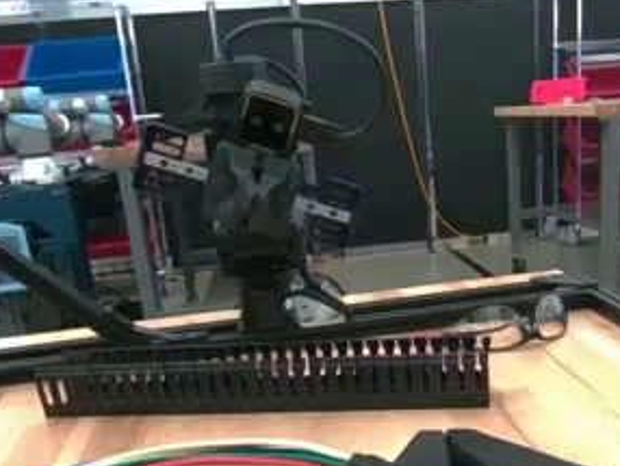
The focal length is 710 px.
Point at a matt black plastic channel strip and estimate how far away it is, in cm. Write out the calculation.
Pixel: (389, 373)
Endpoints: (37, 382), (488, 371)
Size in the image = √((488 − 37)² + (382 − 371)²) = 451 px
True size ≈ 40.5 cm
Depth = focal length × true size ÷ size in the image = 710 × 40.5 ÷ 451 = 63.8 cm
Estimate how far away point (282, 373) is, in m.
0.603
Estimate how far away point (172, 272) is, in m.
3.455
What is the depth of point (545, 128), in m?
4.563
